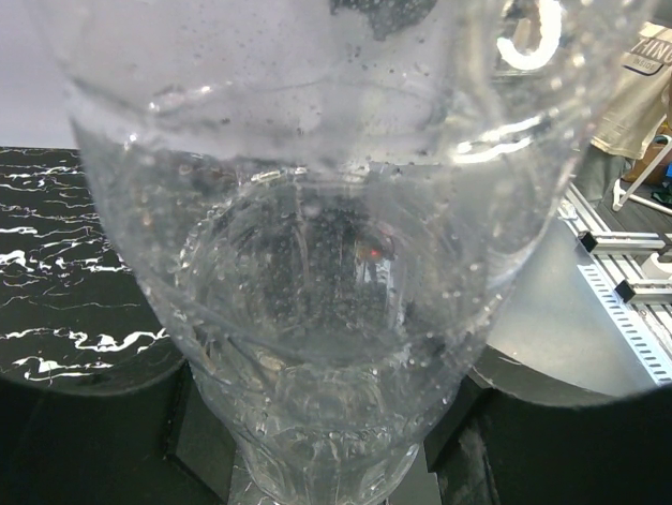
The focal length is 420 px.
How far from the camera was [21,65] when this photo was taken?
2.206 ft

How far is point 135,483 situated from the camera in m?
0.065

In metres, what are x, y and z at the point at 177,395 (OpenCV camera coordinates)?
(-0.031, 0.028, 0.081)

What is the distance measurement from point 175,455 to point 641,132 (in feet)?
4.414

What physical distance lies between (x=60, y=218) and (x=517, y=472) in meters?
0.712

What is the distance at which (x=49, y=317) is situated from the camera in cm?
50.5

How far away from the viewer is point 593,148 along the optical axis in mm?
1144

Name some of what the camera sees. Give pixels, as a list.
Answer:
- bottle [316, 263]

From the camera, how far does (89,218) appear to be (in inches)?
24.65

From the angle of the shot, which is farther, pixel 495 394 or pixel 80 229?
pixel 80 229

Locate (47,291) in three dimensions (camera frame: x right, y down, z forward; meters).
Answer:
(-0.368, 0.049, 0.530)

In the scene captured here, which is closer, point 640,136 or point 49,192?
point 49,192

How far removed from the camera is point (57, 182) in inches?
26.36

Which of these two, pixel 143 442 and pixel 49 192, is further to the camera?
pixel 49 192

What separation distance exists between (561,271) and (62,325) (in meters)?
0.732

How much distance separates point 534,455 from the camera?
5.8 cm

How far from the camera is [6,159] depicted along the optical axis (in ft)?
2.269

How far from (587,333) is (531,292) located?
0.317 ft
